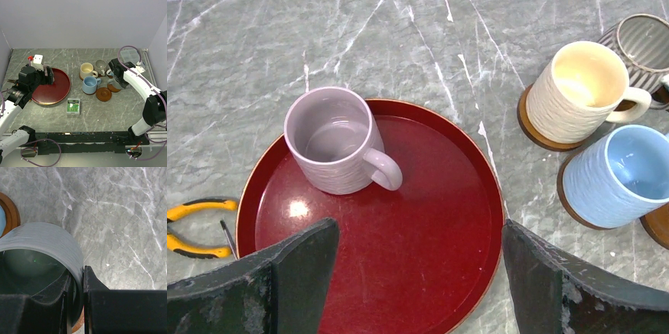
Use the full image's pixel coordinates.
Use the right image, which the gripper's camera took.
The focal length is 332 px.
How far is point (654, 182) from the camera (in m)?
0.373
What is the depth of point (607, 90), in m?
0.391
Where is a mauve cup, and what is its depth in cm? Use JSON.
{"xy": [334, 141], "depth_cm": 42.2}
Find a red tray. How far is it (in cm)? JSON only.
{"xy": [430, 306], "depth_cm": 37.0}
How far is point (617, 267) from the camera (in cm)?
40.3
